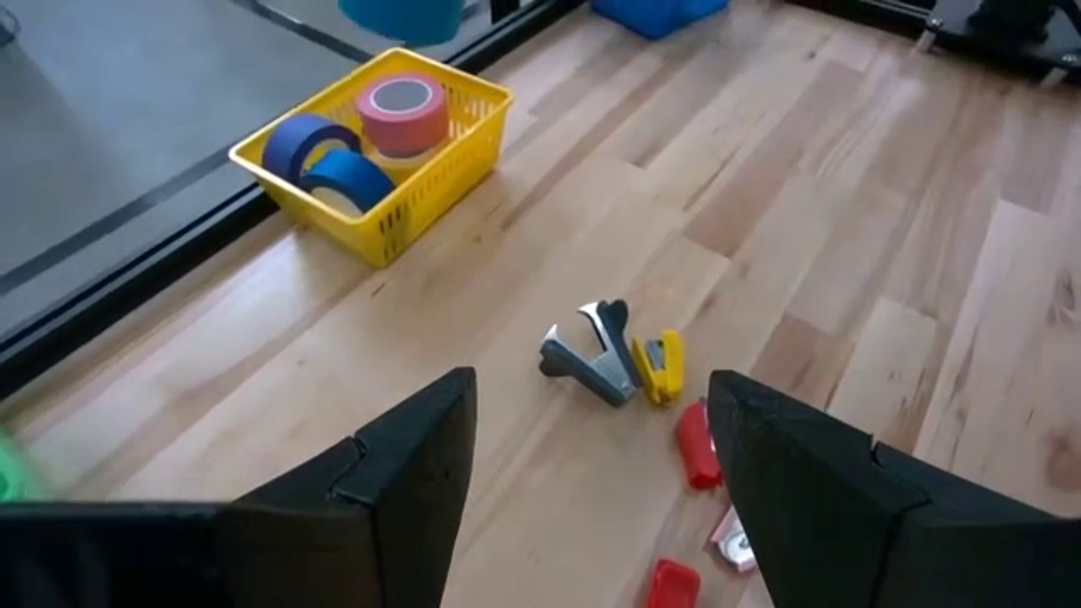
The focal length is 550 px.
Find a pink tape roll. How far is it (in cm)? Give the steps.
Location: (402, 110)
Opposite edges: (366, 127), (446, 101)
Size in the image = √((446 − 366)² + (127 − 101)²) = 84 px
True size ≈ 5.7 cm
Distance = focal length × true size ÷ size in the image = 550 × 5.7 ÷ 84 = 37.3 cm
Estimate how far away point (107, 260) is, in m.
1.496
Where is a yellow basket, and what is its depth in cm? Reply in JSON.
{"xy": [377, 233], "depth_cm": 31.8}
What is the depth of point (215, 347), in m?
0.313
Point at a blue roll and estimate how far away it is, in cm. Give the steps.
Location: (306, 129)
Opposite edges: (264, 165), (341, 125)
Size in the image = √((341 − 264)² + (165 − 125)²) = 87 px
True size ≈ 5.2 cm
Distance = focal length × true size ÷ size in the image = 550 × 5.2 ÷ 87 = 32.9 cm
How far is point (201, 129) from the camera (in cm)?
185.3
